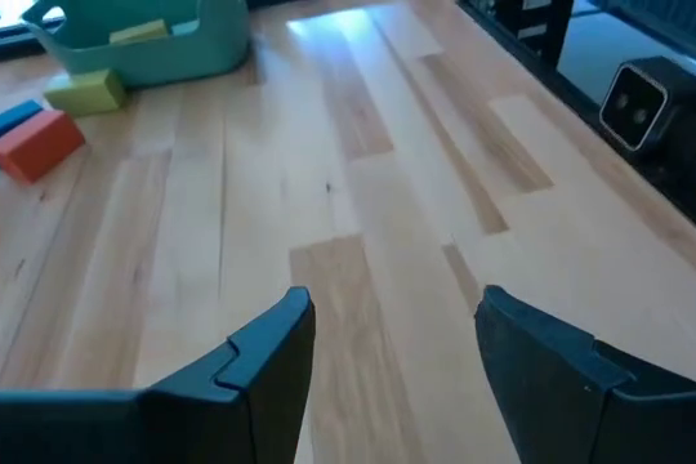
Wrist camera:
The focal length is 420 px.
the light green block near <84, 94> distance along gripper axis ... 325 mm
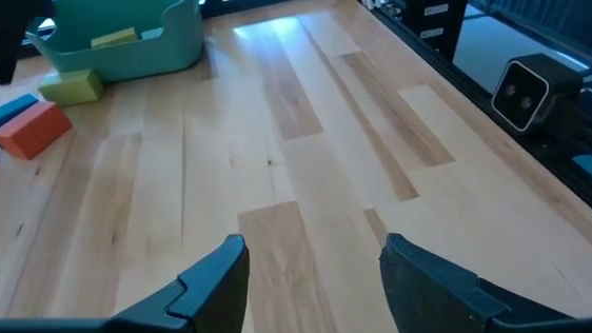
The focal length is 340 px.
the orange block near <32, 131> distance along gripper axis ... 253 mm
